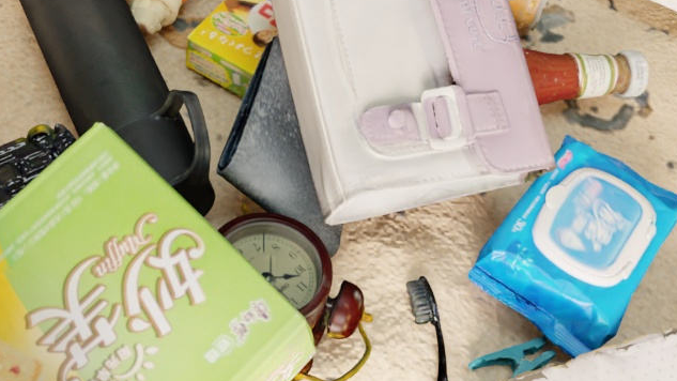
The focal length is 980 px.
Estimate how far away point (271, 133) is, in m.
0.626
